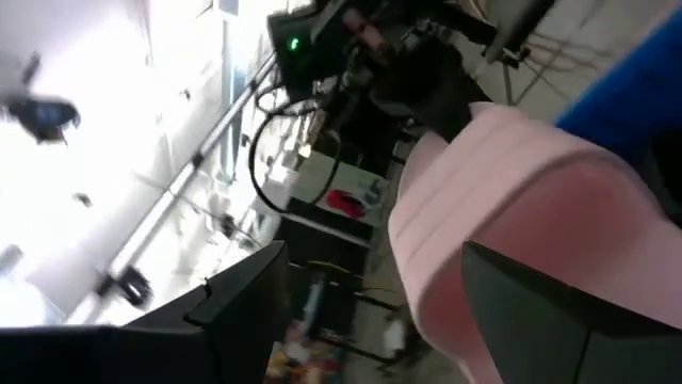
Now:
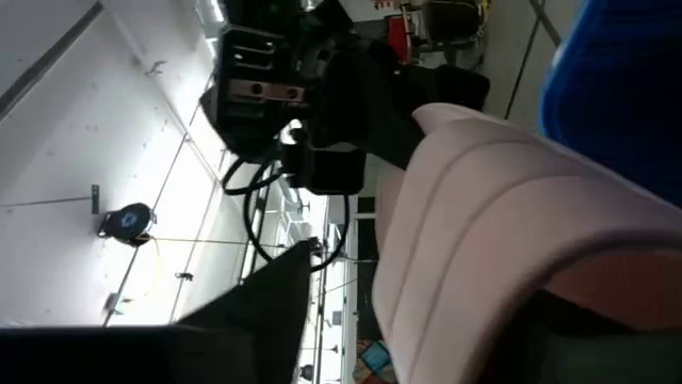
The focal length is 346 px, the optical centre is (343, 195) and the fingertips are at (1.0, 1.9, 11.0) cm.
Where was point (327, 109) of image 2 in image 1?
[400, 74]
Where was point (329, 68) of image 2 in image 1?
[420, 45]
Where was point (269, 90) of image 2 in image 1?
[369, 34]
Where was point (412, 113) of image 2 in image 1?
[469, 104]
